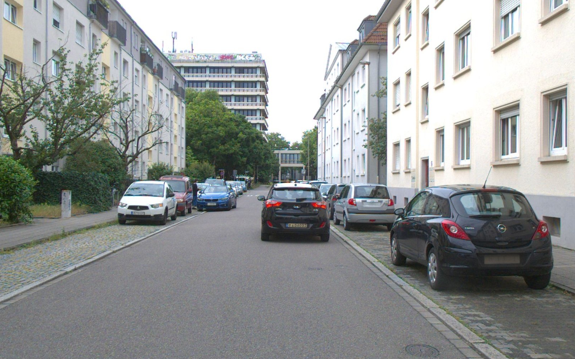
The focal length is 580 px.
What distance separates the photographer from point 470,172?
61.6 ft

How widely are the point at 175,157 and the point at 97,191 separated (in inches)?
2031

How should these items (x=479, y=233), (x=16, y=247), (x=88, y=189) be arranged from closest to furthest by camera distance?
(x=479, y=233) → (x=16, y=247) → (x=88, y=189)

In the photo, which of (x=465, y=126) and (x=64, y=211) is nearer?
(x=465, y=126)

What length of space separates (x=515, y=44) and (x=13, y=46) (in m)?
24.1

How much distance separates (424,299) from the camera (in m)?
7.60

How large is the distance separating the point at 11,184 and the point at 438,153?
1528cm

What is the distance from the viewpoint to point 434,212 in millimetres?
8494

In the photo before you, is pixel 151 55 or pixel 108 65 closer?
pixel 108 65

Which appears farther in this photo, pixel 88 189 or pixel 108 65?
pixel 108 65

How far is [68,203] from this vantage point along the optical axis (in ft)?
69.8

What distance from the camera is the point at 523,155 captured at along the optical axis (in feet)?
48.0

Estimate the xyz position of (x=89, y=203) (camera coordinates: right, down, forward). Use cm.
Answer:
(-858, 101, 2515)

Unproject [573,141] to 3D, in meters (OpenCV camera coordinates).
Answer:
(5.97, -0.75, 11.94)

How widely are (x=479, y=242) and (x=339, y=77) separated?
43641 millimetres

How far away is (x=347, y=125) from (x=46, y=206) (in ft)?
106

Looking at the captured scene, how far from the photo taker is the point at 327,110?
216 ft

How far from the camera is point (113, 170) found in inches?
1388

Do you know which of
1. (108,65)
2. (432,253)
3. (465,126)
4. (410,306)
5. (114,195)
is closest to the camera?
(410,306)

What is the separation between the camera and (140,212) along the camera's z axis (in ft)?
66.3

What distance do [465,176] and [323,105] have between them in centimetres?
4963

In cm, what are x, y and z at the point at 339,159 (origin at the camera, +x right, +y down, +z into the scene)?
(492, -183, 5436)

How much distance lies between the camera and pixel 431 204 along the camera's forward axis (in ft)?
28.8
